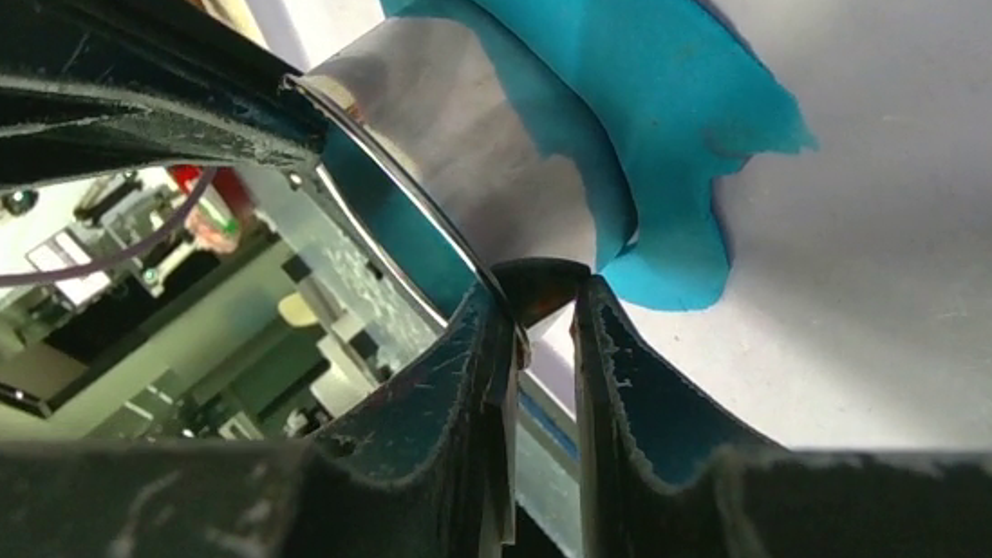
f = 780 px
(1) The dough seen at (649, 98), left or right of the fingertips, and how much in cm? Answer in JSON. Count left as positive.
Solution: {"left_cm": -1.6}
(2) For this image, determine the depth of the dough seen at (649, 98). [cm] Answer in JSON.
Solution: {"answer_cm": 11.6}
